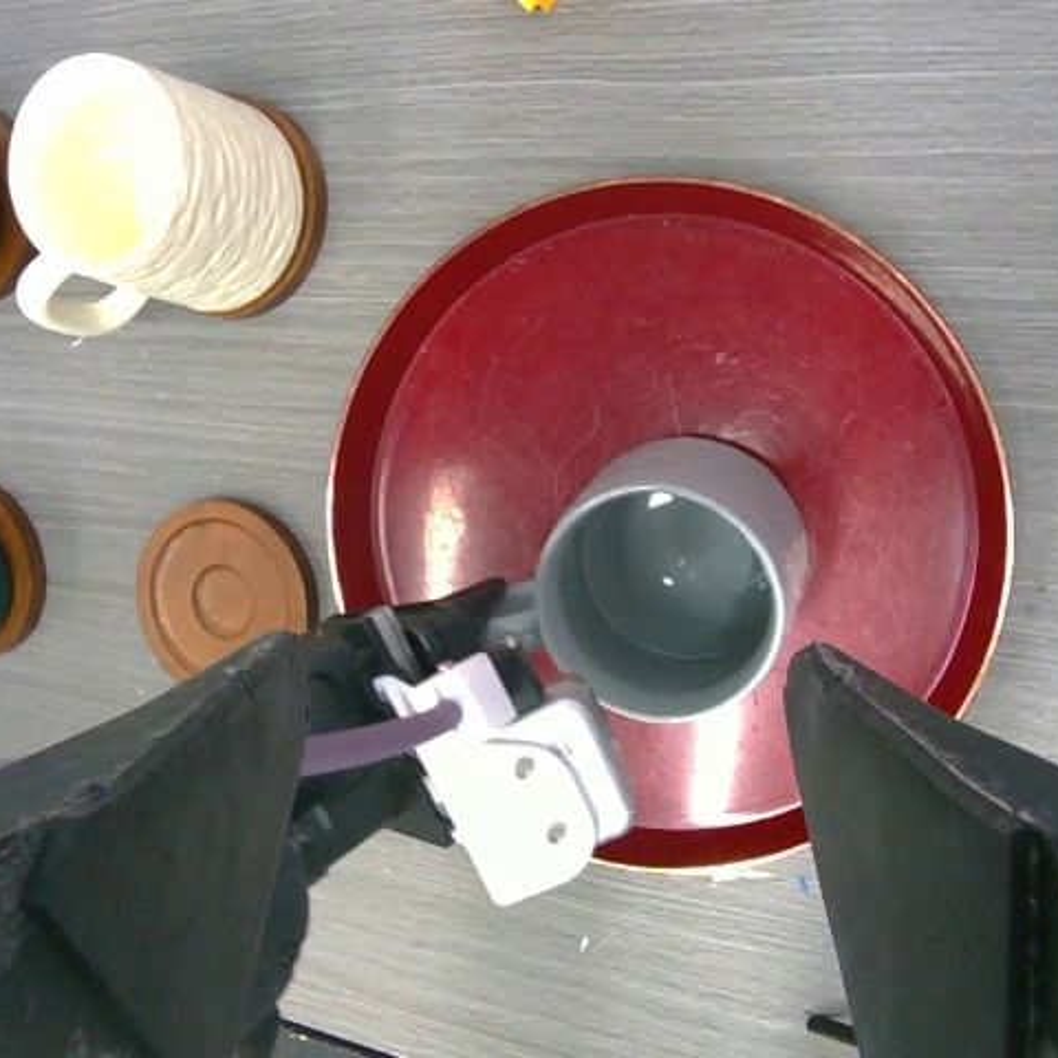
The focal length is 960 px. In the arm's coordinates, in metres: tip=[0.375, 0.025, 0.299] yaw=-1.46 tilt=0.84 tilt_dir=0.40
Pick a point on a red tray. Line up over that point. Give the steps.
Red tray: at (662, 307)
Spot straight below the gripper: (744, 540)
Gap right in the image ~ -0.040 m
Gap up in the image ~ 0.101 m
Image right, in the arm's axes = (cos(yaw), sin(yaw)) = (cos(-1.46), sin(-1.46)) = (0.111, -0.994)
Image up, in the arm's axes = (-sin(yaw), cos(yaw)) = (0.994, 0.111)
Move = gap right * image right + gap up * image up = -0.040 * (0.111, -0.994) + 0.101 * (0.994, 0.111) = (0.096, 0.051) m
New position = tip + move = (0.375, 0.025) + (0.096, 0.051) = (0.471, 0.076) m
Length of the move = sqrt(0.096**2 + 0.051**2) = 0.109 m
Already lined up (within 0.02 m)? 0.109 >= 0.02, so no
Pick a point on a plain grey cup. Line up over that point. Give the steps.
Plain grey cup: at (675, 552)
Spot straight below the gripper: (744, 540)
Gap right in the image ~ -0.028 m
Gap up in the image ~ -0.005 m
Image right, in the arm's axes = (cos(yaw), sin(yaw)) = (cos(-1.46), sin(-1.46)) = (0.111, -0.994)
Image up, in the arm's axes = (-sin(yaw), cos(yaw)) = (0.994, 0.111)
Move = gap right * image right + gap up * image up = -0.028 * (0.111, -0.994) + (-0.005) * (0.994, 0.111) = (-0.008, 0.027) m
New position = tip + move = (0.375, 0.025) + (-0.008, 0.027) = (0.367, 0.052) m
Length of the move = sqrt((-0.008)**2 + 0.027**2) = 0.028 m
Already lined up (within 0.02 m)? 0.028 >= 0.02, so no
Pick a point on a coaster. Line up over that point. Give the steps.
Coaster: at (228, 583)
Spot straight below the gripper: (744, 540)
Gap right in the image ~ -0.275 m
Gap up in the image ~ -0.031 m
Image right, in the arm's axes = (cos(yaw), sin(yaw)) = (cos(-1.46), sin(-1.46)) = (0.111, -0.994)
Image up, in the arm's axes = (-sin(yaw), cos(yaw)) = (0.994, 0.111)
Move = gap right * image right + gap up * image up = -0.275 * (0.111, -0.994) + (-0.031) * (0.994, 0.111) = (-0.061, 0.270) m
New position = tip + move = (0.375, 0.025) + (-0.061, 0.270) = (0.314, 0.295) m
Length of the move = sqrt((-0.061)**2 + 0.270**2) = 0.277 m
Already lined up (within 0.02 m)? 0.277 >= 0.02, so no
